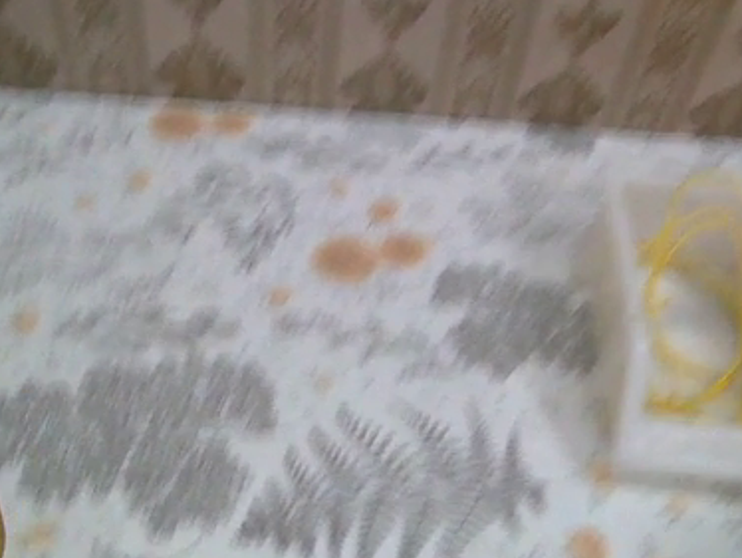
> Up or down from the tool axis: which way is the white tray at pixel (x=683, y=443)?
down
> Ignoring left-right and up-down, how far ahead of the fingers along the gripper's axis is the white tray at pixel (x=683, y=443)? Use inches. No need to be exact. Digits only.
9
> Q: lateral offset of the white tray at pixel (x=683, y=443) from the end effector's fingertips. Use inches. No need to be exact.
6 right
